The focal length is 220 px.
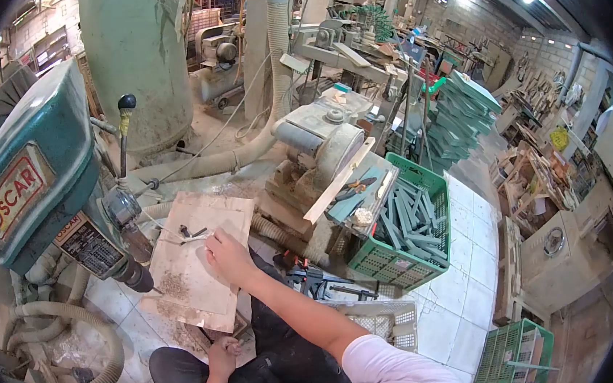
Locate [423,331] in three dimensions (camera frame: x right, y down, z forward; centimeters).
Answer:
(59.7, 69.4, 85.0)

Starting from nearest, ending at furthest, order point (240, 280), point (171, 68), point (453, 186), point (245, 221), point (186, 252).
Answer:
point (240, 280) → point (186, 252) → point (245, 221) → point (171, 68) → point (453, 186)

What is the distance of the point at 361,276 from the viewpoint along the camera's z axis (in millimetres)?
1033

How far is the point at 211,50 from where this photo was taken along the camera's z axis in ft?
4.74

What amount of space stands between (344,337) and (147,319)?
929 millimetres

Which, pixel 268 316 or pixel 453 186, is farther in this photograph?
pixel 453 186

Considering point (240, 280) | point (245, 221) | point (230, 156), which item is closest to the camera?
point (240, 280)

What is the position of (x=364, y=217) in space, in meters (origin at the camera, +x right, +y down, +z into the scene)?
(0.152, 0.067, 0.568)

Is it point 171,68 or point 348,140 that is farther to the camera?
point 171,68

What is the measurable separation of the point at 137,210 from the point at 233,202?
1.181 ft

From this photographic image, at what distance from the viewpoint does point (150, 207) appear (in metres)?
0.99

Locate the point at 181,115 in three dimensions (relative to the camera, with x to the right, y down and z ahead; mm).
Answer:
(-722, -453, 1104)

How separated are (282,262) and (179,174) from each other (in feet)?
2.66

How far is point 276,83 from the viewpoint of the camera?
3.930ft

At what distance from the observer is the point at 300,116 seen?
2.558 feet

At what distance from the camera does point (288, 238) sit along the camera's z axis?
3.501ft

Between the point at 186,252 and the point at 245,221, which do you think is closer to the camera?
the point at 186,252

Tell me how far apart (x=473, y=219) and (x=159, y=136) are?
2270mm

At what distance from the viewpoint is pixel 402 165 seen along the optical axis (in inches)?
48.84

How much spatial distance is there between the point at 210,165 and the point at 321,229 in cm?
73.6

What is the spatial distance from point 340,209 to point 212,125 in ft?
4.87

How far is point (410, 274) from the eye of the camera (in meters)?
0.89

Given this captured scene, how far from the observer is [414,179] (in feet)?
4.16
